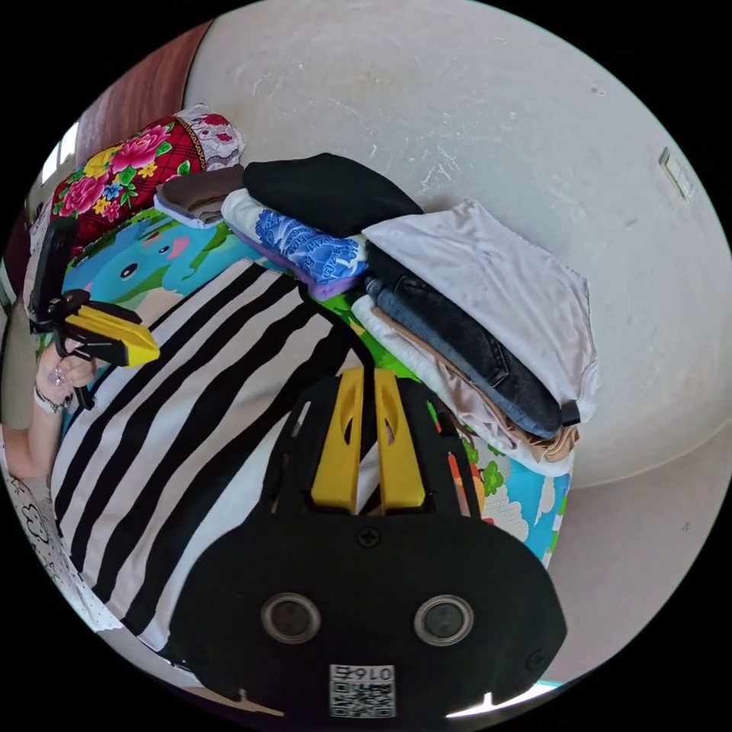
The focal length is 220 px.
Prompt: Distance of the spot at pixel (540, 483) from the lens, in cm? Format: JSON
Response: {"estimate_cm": 38.8}

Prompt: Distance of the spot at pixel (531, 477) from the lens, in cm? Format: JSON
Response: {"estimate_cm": 39.3}

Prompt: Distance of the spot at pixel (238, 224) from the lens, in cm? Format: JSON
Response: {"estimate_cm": 42.5}

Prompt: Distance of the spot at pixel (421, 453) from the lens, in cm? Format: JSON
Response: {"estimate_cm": 7.3}

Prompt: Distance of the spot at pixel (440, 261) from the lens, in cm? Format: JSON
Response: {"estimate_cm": 31.4}

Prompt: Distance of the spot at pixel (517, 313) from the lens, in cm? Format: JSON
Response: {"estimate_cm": 28.8}

